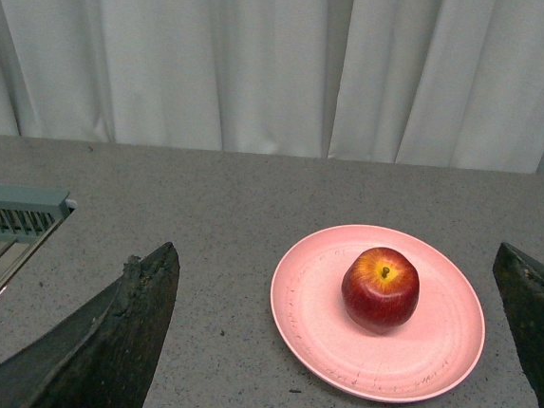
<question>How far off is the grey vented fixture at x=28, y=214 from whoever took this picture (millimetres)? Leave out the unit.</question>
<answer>584</answer>
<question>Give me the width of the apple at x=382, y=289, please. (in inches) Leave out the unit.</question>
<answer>2.9</answer>
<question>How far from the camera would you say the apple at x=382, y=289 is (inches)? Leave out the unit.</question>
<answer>14.4</answer>
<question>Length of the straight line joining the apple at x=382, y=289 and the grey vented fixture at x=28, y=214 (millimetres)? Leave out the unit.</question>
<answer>549</answer>
